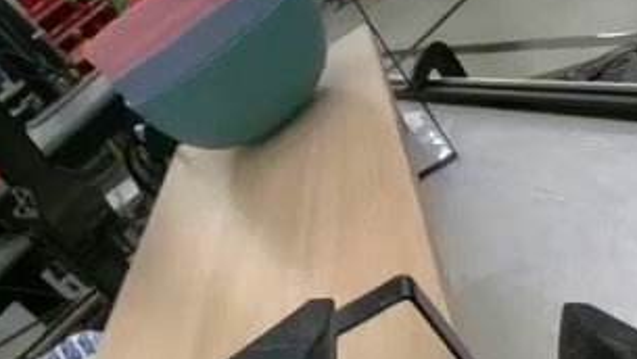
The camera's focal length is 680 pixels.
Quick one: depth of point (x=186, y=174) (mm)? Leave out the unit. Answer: 578
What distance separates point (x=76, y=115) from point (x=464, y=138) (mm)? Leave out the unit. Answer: 921
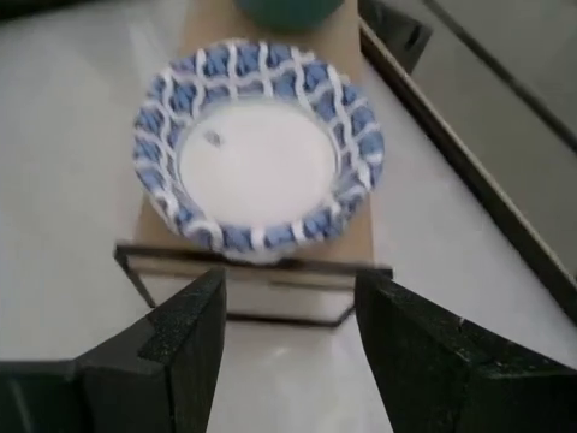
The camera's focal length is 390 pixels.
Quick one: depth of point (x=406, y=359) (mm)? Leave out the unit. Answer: 78
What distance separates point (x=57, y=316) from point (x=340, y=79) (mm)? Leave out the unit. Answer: 401
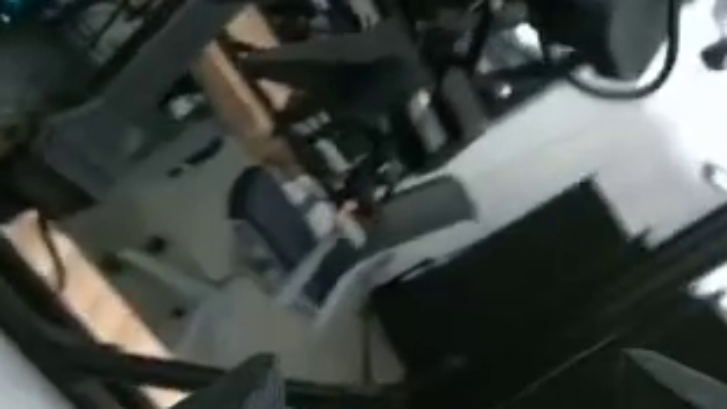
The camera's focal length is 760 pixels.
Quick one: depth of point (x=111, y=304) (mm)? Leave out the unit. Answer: 791
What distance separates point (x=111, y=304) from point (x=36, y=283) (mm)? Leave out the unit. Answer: 125
